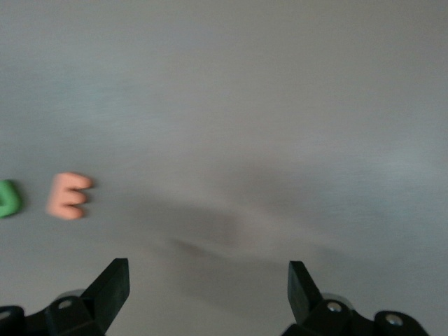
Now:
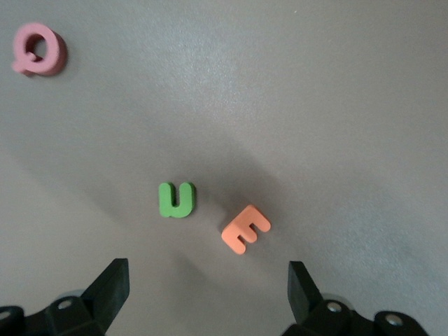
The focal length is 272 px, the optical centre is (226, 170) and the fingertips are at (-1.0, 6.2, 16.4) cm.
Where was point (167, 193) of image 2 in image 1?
out of view
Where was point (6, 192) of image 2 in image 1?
out of view
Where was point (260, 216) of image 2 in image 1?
[72, 177]
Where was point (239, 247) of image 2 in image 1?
[68, 213]
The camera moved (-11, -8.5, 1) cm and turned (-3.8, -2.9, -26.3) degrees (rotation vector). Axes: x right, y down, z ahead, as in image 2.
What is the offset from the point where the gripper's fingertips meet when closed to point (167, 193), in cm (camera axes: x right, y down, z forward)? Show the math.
Same point in image 1: out of view, so can't triangulate
Depth by eye ≈ 18.7 cm
Right of the camera = (x - centre x) * depth / focal length = (167 - 226) * 18.7 / 272 = -4.1 cm
Down from the camera = (y - centre y) * depth / focal length = (193 - 170) * 18.7 / 272 = 1.6 cm
Offset = (right, down, depth) - fingertips = (-4.1, 1.6, 18.7) - (-1.0, 6.2, 16.4) = (-3.1, -4.6, 2.3) cm
Is that point where the fingertips would close? no
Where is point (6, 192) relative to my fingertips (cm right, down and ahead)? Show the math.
Same point in image 1: out of view, so can't triangulate
Depth by eye ≈ 20.9 cm
Right of the camera ≈ -17.1 cm
Down from the camera ≈ 1.7 cm
Offset = (right, down, depth) - fingertips = (-17.1, 1.7, 20.9) - (-1.0, 6.2, 16.4) = (-16.1, -4.5, 4.5) cm
Is that point where the fingertips would close? no
